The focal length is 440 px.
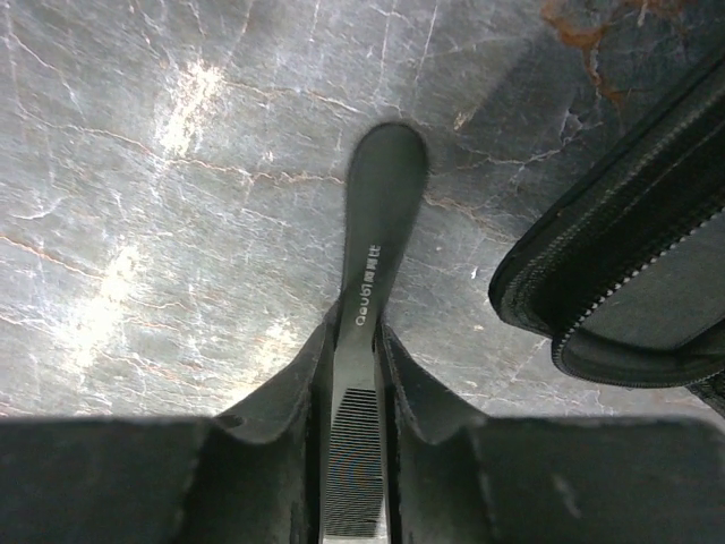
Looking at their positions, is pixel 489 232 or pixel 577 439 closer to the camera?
pixel 577 439

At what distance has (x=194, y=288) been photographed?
0.476 feet

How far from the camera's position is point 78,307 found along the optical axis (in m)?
0.152

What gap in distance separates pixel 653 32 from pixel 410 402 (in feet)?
0.324

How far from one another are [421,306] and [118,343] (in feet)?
0.362

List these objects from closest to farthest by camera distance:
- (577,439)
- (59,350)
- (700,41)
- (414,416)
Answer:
(577,439) → (414,416) → (700,41) → (59,350)

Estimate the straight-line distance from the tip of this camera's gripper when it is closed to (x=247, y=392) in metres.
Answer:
0.054

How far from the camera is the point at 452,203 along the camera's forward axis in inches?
4.91

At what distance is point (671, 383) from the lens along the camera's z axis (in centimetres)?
12.7

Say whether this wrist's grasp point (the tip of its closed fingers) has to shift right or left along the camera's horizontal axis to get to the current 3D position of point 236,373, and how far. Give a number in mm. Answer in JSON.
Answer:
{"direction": "left", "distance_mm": 45}

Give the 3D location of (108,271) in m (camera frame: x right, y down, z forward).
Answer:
(-0.082, -0.001, 0.143)

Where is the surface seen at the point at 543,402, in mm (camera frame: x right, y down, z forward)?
(69, 49, 166)

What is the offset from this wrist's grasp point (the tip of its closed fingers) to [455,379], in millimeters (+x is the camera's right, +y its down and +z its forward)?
(37, 18, 13)

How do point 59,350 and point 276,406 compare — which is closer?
point 276,406

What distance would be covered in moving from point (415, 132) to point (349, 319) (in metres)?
0.062

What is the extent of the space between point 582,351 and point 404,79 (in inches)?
3.05

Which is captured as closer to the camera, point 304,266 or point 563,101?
point 563,101

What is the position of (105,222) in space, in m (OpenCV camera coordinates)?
(-0.077, -0.015, 0.133)

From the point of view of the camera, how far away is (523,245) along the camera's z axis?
0.083m

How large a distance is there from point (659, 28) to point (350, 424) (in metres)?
0.155

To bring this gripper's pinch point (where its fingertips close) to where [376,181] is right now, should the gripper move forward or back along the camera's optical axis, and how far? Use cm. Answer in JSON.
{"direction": "back", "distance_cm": 3.0}

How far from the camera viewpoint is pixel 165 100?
0.371ft

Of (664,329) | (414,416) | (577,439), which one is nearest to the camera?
(577,439)

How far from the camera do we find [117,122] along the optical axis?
0.383 ft

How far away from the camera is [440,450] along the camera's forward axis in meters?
0.044

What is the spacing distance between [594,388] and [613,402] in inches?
0.46

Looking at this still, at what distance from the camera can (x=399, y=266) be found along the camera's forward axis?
13.7 centimetres
